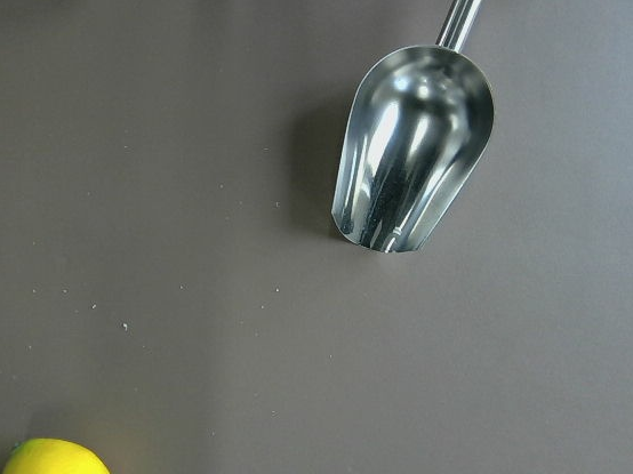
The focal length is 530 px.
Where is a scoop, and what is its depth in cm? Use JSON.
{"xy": [422, 113], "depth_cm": 38.9}
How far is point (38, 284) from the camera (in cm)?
38.8
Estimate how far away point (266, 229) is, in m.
0.40
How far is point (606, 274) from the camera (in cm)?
40.0
